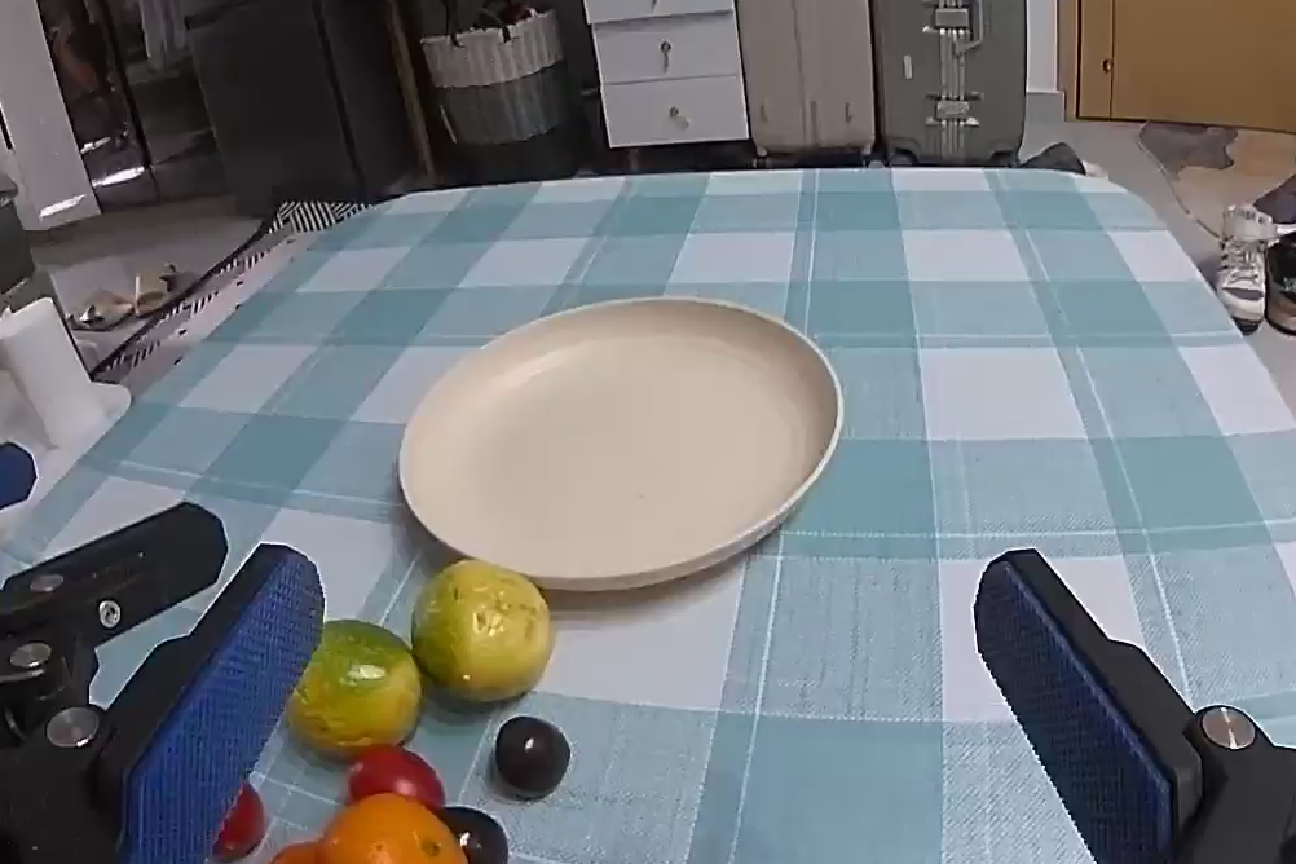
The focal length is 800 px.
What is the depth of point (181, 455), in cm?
43.8
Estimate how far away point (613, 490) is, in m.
0.368
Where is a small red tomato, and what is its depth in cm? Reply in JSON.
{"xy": [378, 771], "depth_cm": 22.0}
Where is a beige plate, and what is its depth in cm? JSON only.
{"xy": [615, 445], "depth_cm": 39.7}
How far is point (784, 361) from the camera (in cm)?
41.1
